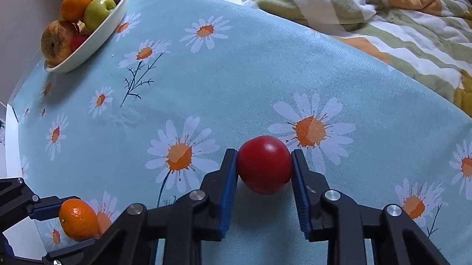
Moving the apple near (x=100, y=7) and the red tomato near (x=264, y=160) only sideways so that one eclipses the other as seen from the camera, which gets eclipsed, the red tomato near (x=264, y=160) or the apple?
The apple.
Suppose this photo were printed on window glass so it reads correctly from indoors. Seen from indoors, is the apple to the right or left of the red tomato near (x=264, y=160)?
Left.
Right or left: which direction should I push the apple to close its gap with the photo's centre line?
Right.
